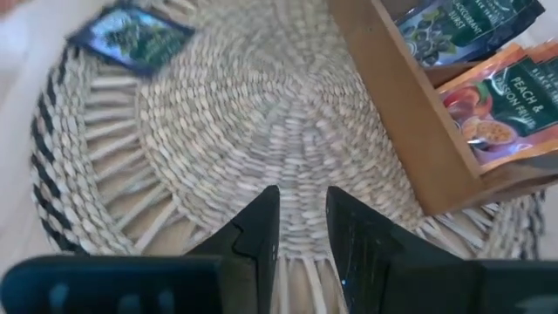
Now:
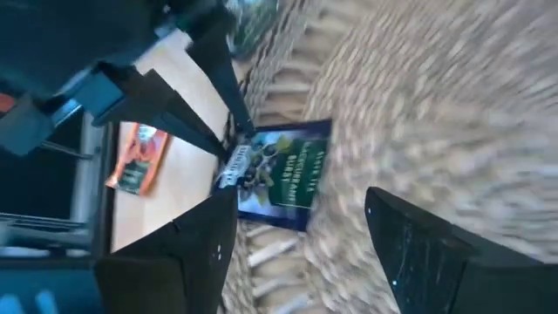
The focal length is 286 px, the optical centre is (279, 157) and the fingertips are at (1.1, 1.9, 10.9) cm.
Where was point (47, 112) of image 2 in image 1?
out of view
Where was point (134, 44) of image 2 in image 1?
out of view
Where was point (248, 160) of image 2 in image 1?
[123, 25]
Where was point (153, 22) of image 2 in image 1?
out of view
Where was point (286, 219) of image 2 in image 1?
[136, 67]
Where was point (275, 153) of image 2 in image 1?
[148, 32]
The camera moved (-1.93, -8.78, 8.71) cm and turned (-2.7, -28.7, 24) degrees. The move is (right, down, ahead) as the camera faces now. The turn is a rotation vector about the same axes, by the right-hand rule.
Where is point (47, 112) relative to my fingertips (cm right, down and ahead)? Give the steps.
Match in image 1: out of view, so can't triangulate
Depth by eye: about 14.5 cm
Right of the camera: about -12.0 cm
Down from the camera: about -2.3 cm
Offset = (right, down, depth) - fingertips = (-12.0, -2.3, 14.5) - (1.1, 1.9, 10.9) = (-13.1, -4.2, 3.6) cm
If I closed now, would that point be between the fingertips? no
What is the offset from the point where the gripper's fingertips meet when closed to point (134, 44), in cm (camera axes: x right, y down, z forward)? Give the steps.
Match in image 1: out of view, so can't triangulate
Depth by eye: about 14.0 cm
Right of the camera = (x - centre x) * depth / focal length = (134 - 279) * 14.0 / 286 = -7.1 cm
Down from the camera = (y - centre y) * depth / focal length = (44 - 157) * 14.0 / 286 = -5.5 cm
Offset = (right, down, depth) - fingertips = (-7.1, -5.5, 14.0) - (1.1, 1.9, 10.9) = (-8.2, -7.4, 3.1) cm
If I closed now, would that point be between the fingertips? no
